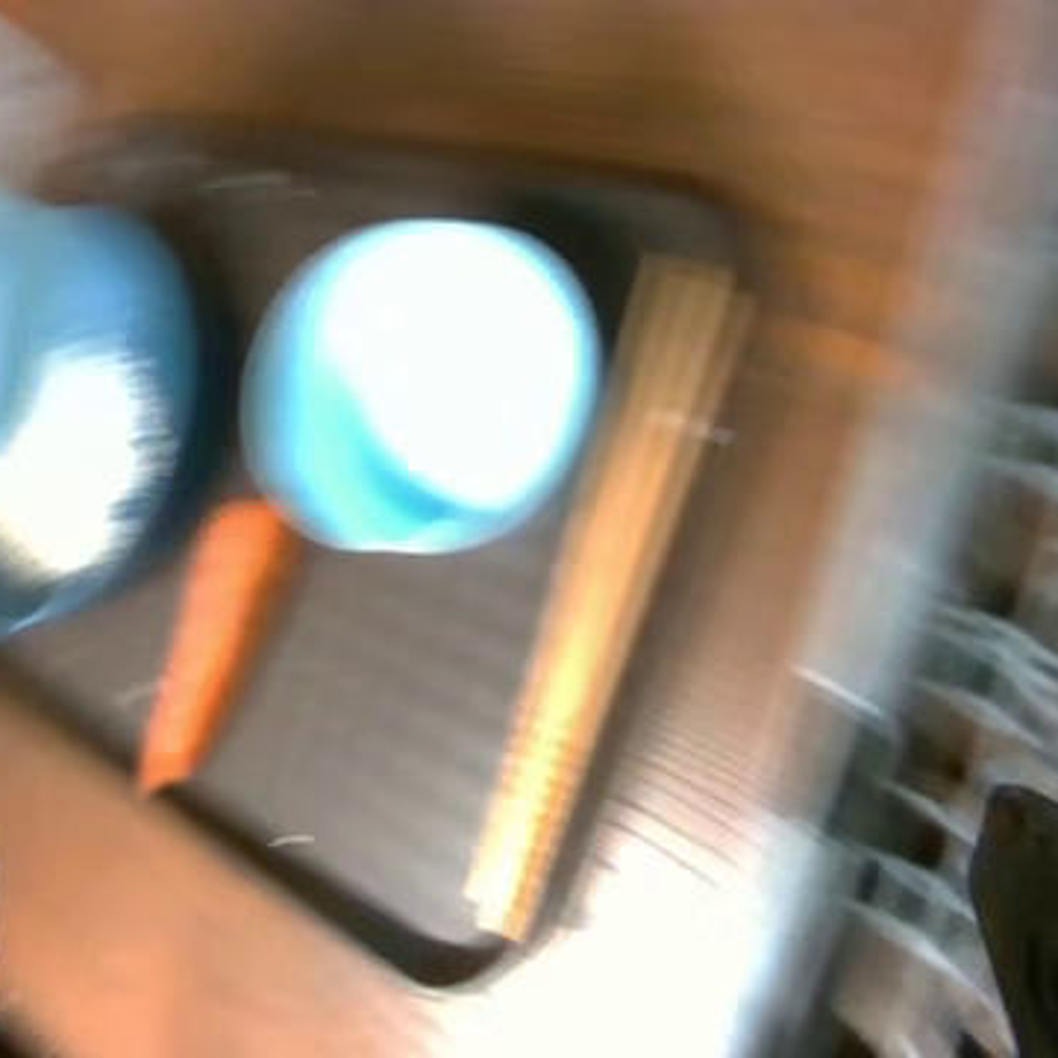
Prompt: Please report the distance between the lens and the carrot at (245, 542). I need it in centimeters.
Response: 38.9

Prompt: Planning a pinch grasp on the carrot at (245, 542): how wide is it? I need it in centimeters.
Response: 3.3

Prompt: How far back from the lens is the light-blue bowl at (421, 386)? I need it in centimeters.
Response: 36.2

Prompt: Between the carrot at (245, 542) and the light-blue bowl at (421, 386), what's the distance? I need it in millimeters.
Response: 99

